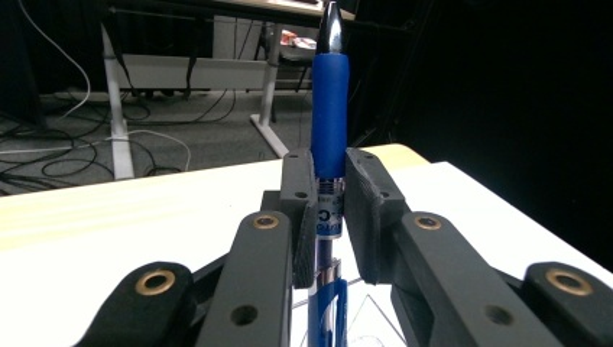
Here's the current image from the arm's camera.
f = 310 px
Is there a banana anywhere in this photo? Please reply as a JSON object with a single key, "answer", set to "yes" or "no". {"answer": "no"}
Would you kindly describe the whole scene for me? A dark two-fingered gripper is holding a blue pen upright over a pale table with white paper on it. Behind the table, cables lie tangled on a grey floor near another table with light-coloured legs. The right side of the background is very dark.
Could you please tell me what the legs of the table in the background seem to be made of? Painted metal
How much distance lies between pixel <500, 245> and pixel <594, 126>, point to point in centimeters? Approximately 48.3cm.
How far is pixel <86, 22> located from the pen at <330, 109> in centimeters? Approximately 189.2cm.
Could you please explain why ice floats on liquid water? Ice floats because it is less dense than liquid water.
